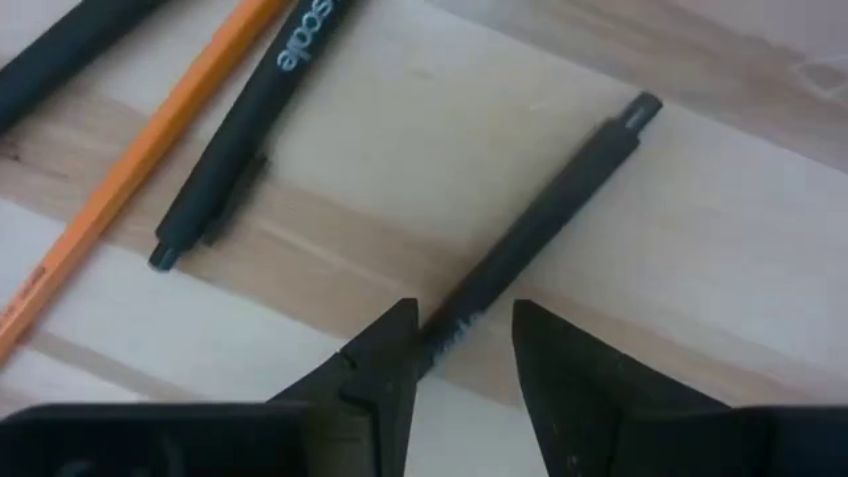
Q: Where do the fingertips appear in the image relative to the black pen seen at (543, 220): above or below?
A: below
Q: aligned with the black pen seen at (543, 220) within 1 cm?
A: no
